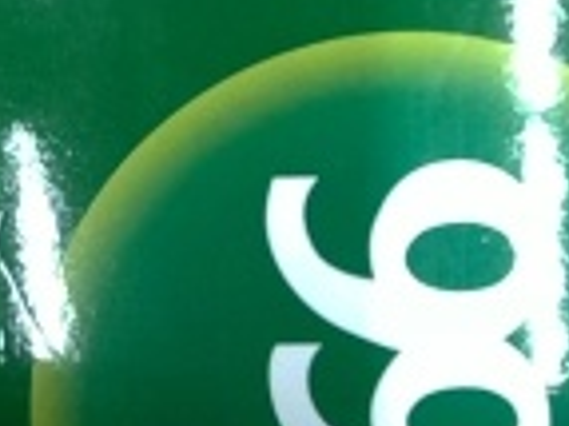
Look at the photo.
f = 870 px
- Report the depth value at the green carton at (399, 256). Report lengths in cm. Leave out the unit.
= 6.4
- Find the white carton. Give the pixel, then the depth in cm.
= Not in frame
